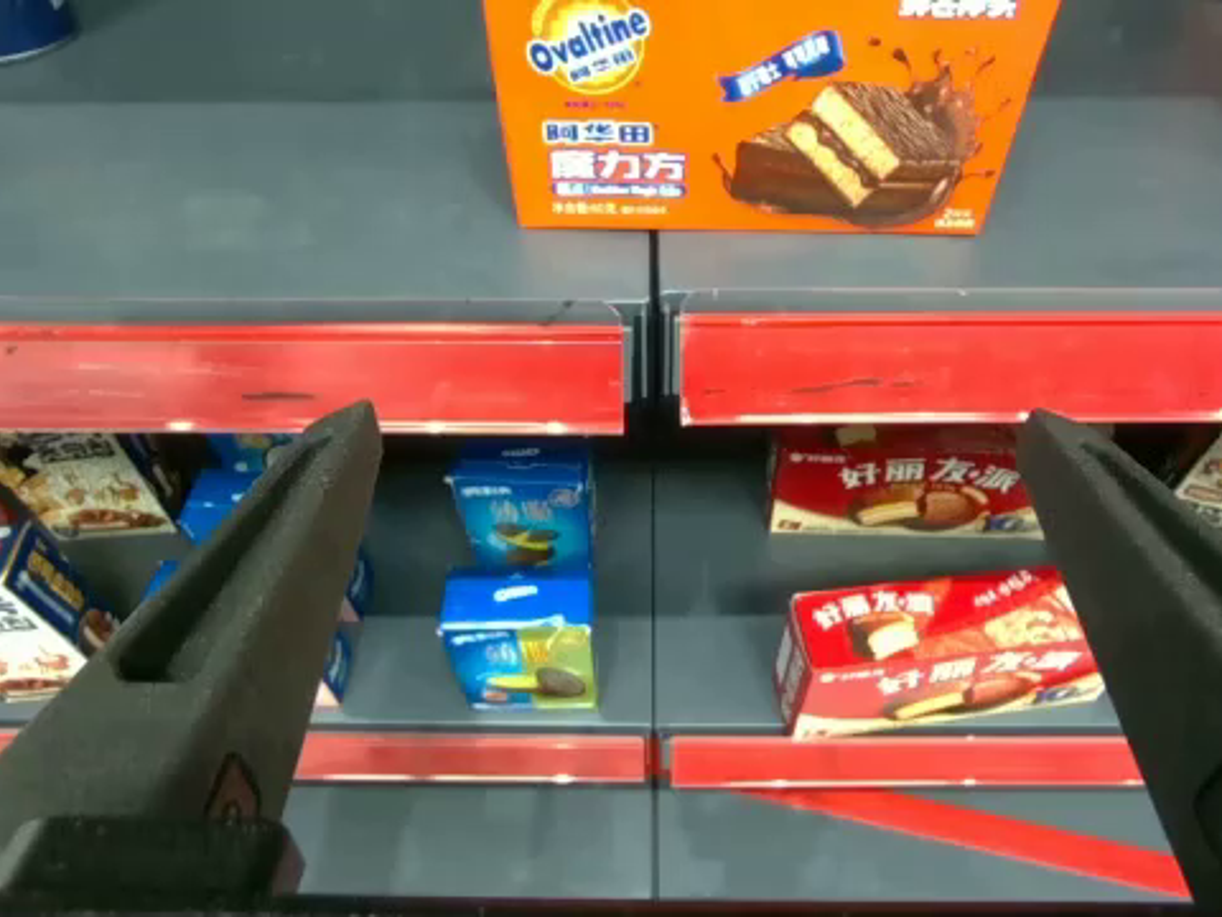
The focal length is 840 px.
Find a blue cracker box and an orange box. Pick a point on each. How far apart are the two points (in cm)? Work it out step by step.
Blue cracker box: pixel (515, 615), depth ≈ 53.5 cm
Orange box: pixel (805, 115), depth ≈ 28.5 cm
Gap in the image plane ≈ 25.9 cm
Depth gap = 53.5 - 28.5 = 25.0 cm
Straight-line distance = √(gap in the image plane² + depth gap²) = √(25.9² + 25.0²) = 36.0 cm
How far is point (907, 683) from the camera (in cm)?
55.5
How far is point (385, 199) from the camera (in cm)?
33.2
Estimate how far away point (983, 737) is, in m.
0.60
